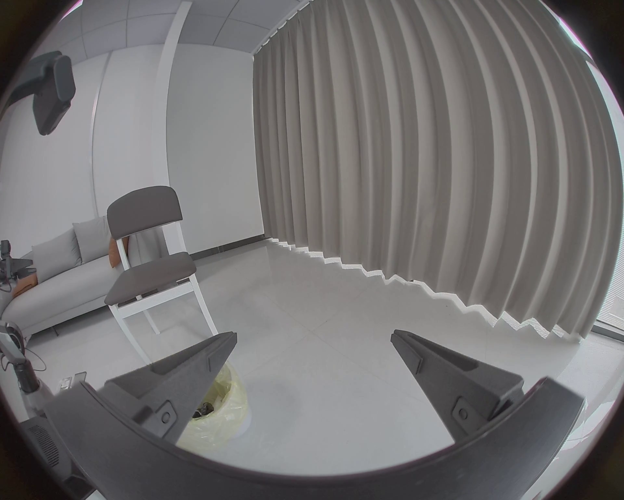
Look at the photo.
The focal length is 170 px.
Give me the depth of pixel (368, 316).
1: 1.8 feet 2: 7.3 feet 3: 4.6 feet 4: 2.9 feet
4

Which of these is closer to the viewer: pixel (416, 247) or pixel (171, 157)?
1: pixel (171, 157) 2: pixel (416, 247)
2

Camera-to-pixel (199, 278) range?
1: 4.7 feet 2: 6.7 feet 3: 13.9 feet 4: 9.7 feet
1

I want to know how far pixel (300, 258) is from pixel (199, 278).
1: 3.4 feet 2: 0.9 feet 3: 1.7 feet 4: 0.4 feet
1

What's the length of the vector from pixel (368, 316) to pixel (357, 330)?
1: 0.4 feet 2: 0.2 feet
1

Pixel (300, 258): less than 4 feet from camera?
1: Yes 2: No
2

camera to pixel (208, 147) distance pls
1: 17.8 feet 2: 9.9 feet 3: 5.4 feet
3

What's the depth to pixel (357, 330)?
1: 2.6 feet 2: 1.2 feet
1

